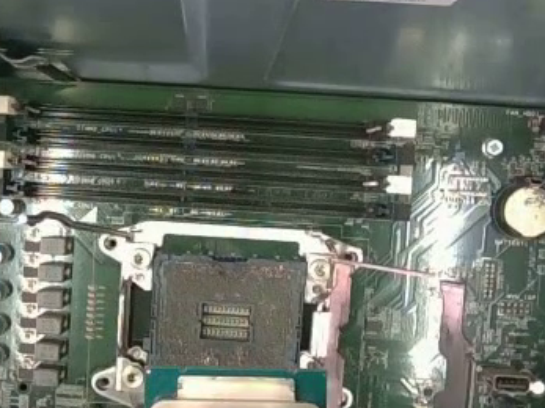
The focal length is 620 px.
camera proximity point (212, 361) vs point (91, 25): Point (91, 25)
point (112, 273) camera distance: 241 millimeters
depth to the socket at (230, 311): 242 millimeters
the socket at (230, 311) ↔ point (236, 159) distance: 60 millimeters
point (60, 87) / point (91, 25) distance: 72 millimeters
camera-to-point (60, 87) distance: 238 millimeters
point (520, 190)–point (178, 189) distance: 132 millimeters
point (178, 189) camera range: 242 millimeters
